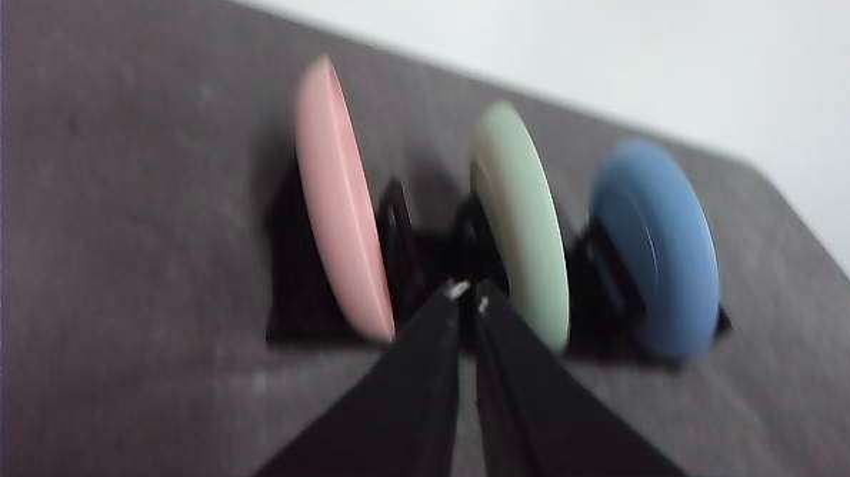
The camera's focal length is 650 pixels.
If you pull the blue plate at column 646, row 204 toward the centre of the photo, on which side of it are you, left or right?
=> left
To slide the blue plate at column 646, row 204 toward the centre of the photo, which side of it should I push, right or left?
=> right
